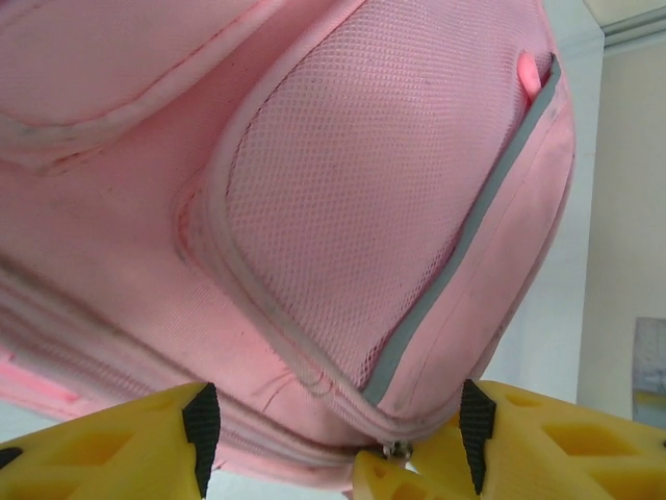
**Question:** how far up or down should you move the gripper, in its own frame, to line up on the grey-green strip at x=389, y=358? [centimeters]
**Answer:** down 2.4 centimeters

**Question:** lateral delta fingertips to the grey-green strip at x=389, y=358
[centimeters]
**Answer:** right 1.8 centimeters

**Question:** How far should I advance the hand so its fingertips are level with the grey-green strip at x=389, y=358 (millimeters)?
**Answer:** 43 millimeters

